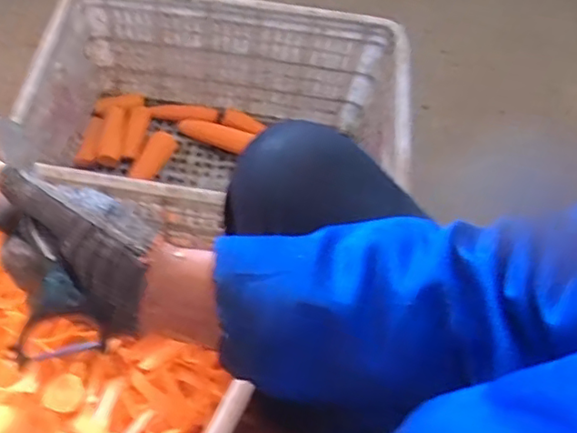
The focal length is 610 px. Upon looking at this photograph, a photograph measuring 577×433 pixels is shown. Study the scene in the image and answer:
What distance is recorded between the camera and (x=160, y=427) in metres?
0.65

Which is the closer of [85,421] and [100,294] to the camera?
[100,294]

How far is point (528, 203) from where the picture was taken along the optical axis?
1298mm

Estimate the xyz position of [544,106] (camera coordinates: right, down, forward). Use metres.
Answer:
(0.524, -0.234, 1.356)

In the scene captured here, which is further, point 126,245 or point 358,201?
point 358,201

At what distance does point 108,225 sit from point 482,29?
1.20 m

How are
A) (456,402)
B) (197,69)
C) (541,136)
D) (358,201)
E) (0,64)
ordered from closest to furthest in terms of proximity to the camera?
(456,402), (358,201), (197,69), (0,64), (541,136)

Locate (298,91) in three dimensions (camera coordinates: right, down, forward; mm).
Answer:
(14, -224, 1087)

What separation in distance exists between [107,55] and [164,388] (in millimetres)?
640

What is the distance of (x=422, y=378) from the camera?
15.79 inches

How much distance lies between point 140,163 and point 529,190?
0.77 m

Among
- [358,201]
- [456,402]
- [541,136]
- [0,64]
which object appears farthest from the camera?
[541,136]

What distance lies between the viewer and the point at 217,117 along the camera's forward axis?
1.12 meters

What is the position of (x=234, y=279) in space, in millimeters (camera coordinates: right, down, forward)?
(-36, 40, 396)

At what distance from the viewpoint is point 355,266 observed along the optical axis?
414 mm

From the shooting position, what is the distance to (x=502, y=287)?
15.39 inches

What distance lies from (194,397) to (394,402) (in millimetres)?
303

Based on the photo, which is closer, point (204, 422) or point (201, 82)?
point (204, 422)

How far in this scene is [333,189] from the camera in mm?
545

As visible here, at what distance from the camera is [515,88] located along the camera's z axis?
4.440 feet

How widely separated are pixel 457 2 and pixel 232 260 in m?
1.18

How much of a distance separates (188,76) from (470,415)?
857mm

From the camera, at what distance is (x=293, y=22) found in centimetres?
93.1
